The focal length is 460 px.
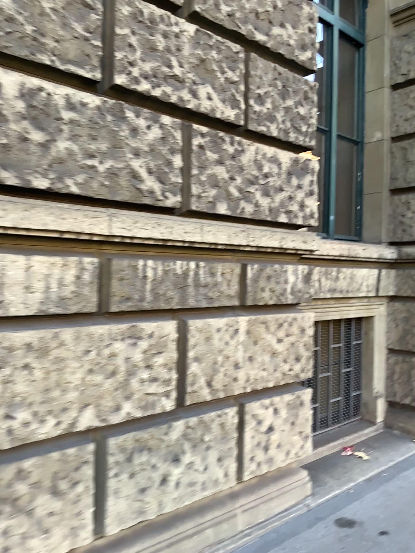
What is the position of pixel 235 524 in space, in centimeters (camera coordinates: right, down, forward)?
(17, 146, 263)

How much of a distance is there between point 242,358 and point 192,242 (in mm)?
759

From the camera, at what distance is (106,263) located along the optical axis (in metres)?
2.08

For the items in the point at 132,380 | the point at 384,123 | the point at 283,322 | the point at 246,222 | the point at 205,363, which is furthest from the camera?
the point at 384,123

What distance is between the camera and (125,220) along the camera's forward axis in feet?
6.90

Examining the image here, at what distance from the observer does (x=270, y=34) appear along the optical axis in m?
2.76

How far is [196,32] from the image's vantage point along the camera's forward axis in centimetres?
241

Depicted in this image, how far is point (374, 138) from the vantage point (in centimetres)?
445

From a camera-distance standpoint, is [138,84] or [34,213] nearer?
[34,213]

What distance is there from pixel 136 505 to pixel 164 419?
41cm

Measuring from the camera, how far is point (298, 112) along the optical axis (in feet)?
9.69

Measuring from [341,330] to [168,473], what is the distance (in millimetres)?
2423

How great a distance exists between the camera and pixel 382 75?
4441 mm

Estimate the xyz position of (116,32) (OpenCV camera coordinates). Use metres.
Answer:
(-0.41, -1.09, 2.10)

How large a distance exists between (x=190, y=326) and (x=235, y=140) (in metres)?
1.08

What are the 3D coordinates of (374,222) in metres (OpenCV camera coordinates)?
(1.62, -0.46, 4.45)

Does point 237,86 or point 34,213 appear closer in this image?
point 34,213

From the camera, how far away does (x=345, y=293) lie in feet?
12.6

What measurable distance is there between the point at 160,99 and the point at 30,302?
1.16m

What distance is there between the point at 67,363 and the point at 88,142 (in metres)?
0.95

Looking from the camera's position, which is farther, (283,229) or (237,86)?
(283,229)

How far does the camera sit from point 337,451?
3801mm

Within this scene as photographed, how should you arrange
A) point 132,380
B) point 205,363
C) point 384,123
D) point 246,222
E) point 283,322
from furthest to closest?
point 384,123 → point 283,322 → point 246,222 → point 205,363 → point 132,380
